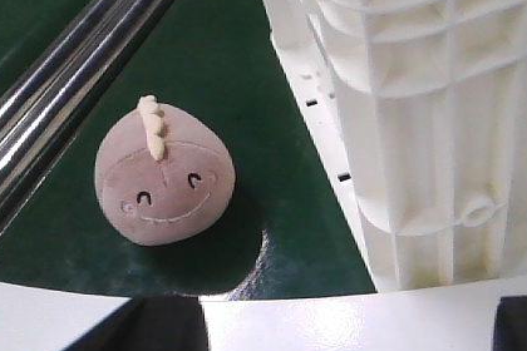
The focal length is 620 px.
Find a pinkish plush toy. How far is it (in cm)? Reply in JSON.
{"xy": [162, 179], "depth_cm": 35.6}
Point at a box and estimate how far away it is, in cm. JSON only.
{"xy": [491, 70], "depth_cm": 22.8}
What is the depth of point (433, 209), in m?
0.285
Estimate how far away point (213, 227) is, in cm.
40.9
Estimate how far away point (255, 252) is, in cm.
39.4
